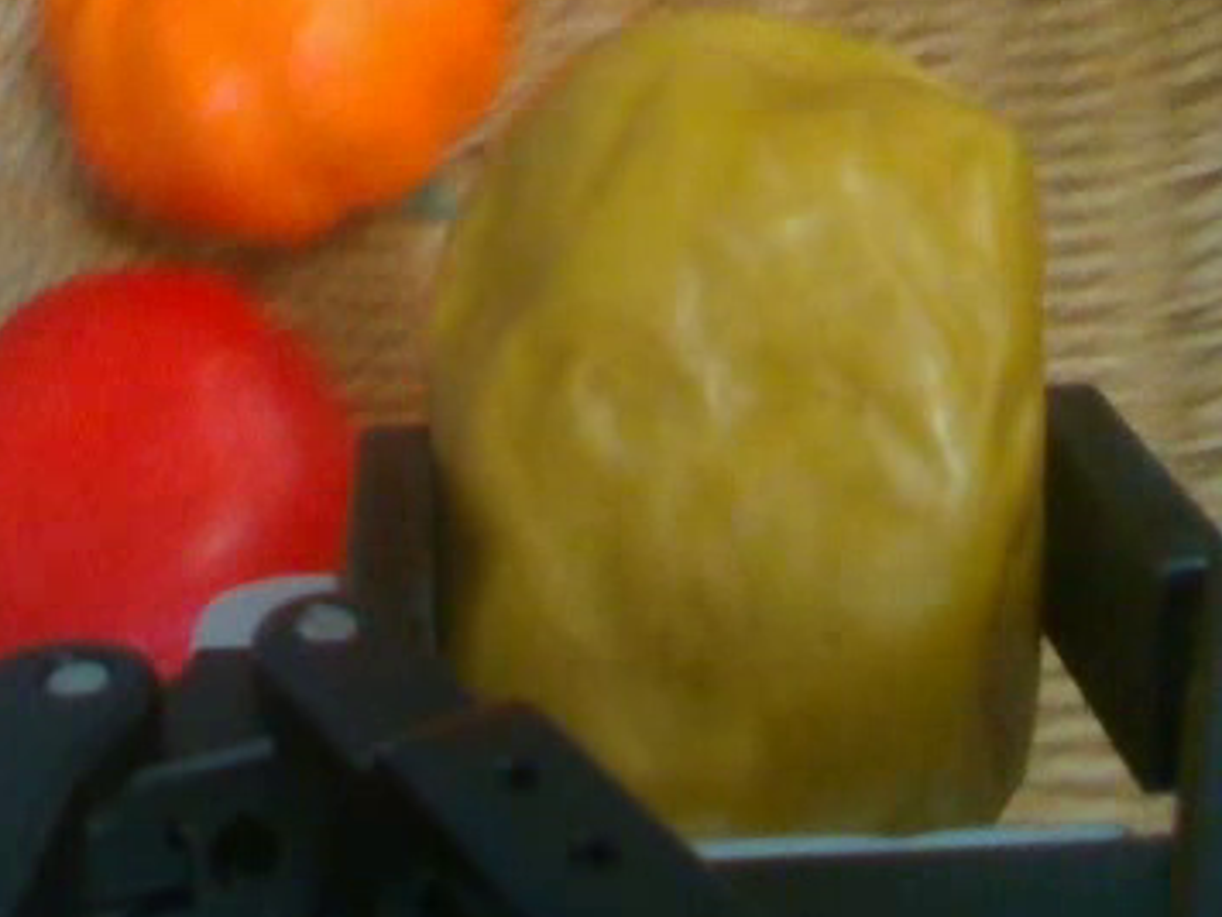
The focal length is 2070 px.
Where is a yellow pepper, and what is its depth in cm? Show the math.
Location: (743, 410)
Endpoints: (434, 424), (1045, 424)
Size in pixels = 1045 - 434 = 611 px
Actual size ≈ 4.8 cm
Distance = focal length × actual size / size in pixels = 2070 × 4.8 / 611 = 16.3 cm
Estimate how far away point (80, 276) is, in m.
0.328
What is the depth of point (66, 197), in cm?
36.2
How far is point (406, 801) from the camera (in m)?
0.113
